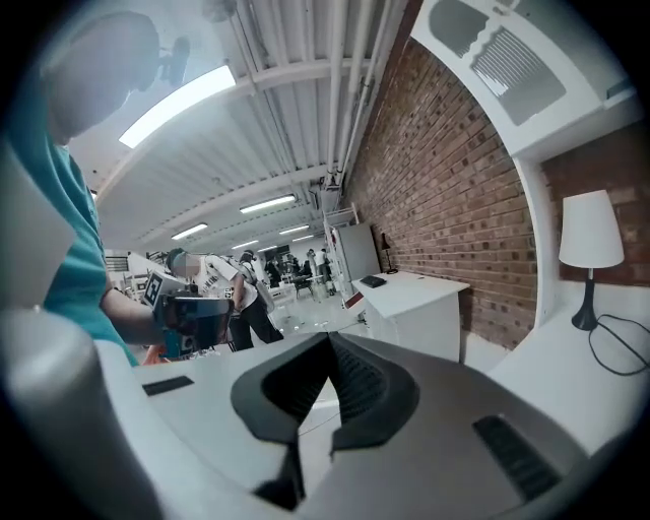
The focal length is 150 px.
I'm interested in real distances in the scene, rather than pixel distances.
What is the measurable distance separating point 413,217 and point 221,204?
3.322 meters

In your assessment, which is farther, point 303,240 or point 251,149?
point 303,240

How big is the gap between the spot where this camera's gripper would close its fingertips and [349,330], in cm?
228.4

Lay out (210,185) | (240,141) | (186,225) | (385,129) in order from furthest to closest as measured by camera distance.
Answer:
(186,225) → (210,185) → (240,141) → (385,129)

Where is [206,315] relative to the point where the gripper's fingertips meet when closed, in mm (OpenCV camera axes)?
(-199, 40, 109)

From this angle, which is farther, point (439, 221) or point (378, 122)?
point (378, 122)

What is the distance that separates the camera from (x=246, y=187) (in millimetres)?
2664

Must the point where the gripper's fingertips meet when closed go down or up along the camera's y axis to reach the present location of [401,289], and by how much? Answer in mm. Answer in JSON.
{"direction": "down", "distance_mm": 170}

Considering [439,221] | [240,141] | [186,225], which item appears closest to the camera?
[439,221]

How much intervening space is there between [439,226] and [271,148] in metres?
2.354

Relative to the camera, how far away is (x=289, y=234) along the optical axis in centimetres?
407.1

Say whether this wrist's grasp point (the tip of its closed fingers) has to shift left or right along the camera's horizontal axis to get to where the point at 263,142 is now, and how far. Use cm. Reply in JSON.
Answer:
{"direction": "left", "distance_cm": 88.6}

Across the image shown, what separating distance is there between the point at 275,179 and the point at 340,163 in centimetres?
133.3

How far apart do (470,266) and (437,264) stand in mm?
323

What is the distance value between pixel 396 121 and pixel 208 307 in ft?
5.262

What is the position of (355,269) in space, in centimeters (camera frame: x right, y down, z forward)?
(40.8, 14.3, 227.9)

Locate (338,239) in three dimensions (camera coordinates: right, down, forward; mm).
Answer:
(151, -309, 2277)

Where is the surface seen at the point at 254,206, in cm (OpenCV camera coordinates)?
(-150.1, -108.3, 288.7)

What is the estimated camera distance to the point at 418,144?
2.810ft

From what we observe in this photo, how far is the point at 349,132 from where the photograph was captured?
1.474 metres

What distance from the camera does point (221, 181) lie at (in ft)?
7.407

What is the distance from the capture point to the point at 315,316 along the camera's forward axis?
3058 millimetres

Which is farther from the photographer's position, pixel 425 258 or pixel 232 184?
pixel 232 184

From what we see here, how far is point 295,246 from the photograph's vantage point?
4.101 m

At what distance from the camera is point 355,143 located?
1847 millimetres

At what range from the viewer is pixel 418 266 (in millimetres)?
1339

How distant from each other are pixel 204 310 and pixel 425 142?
1.346 metres
